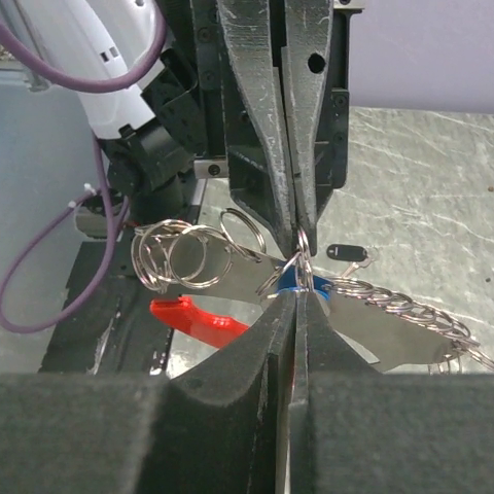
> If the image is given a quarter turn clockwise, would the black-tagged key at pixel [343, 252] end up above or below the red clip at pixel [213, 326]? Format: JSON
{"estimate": "below"}
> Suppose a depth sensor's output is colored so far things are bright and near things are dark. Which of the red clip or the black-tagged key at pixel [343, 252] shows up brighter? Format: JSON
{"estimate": "the black-tagged key"}
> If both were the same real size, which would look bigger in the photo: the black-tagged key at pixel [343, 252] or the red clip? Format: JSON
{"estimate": "the red clip"}
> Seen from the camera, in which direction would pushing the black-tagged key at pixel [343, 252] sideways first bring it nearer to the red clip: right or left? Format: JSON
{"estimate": "left"}
